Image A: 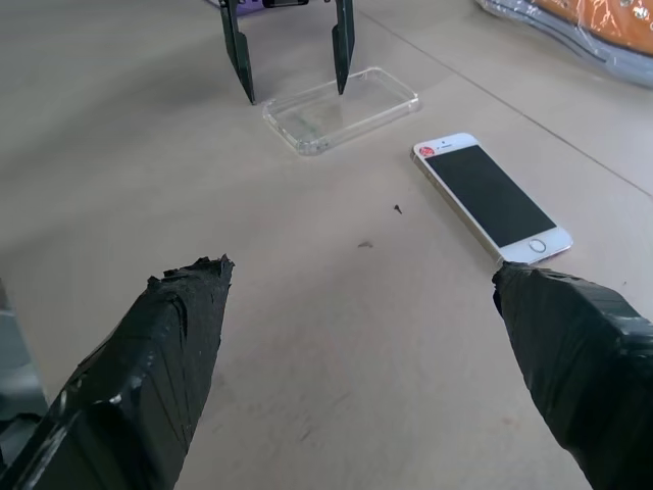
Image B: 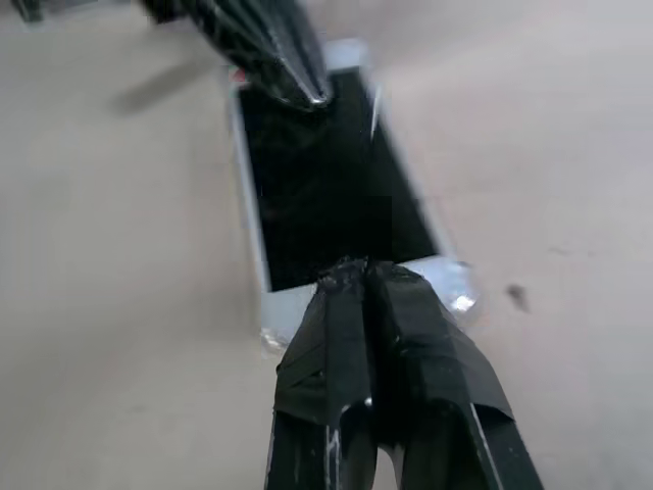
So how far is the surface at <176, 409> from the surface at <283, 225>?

Approx. 6.2cm

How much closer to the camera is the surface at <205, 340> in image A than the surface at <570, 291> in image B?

3.6cm

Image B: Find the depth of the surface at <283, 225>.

Approx. 13.1cm

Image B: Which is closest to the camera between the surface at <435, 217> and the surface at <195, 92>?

The surface at <435, 217>

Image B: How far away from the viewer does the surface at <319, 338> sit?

Approx. 6.6cm

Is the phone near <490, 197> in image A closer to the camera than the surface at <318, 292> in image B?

No

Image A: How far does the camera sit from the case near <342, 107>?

Approx. 34.4cm

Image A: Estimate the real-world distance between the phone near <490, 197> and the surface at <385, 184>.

Approx. 7.3cm

